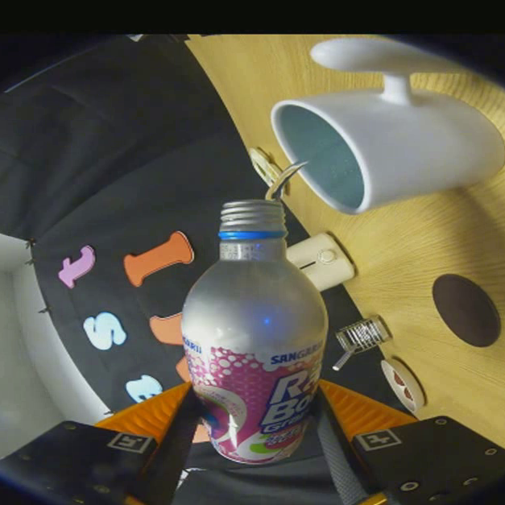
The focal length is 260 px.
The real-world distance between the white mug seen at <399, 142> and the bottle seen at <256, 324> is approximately 9.5 centimetres.
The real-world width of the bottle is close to 5.8 centimetres.
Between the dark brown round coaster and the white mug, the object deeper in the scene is the dark brown round coaster.
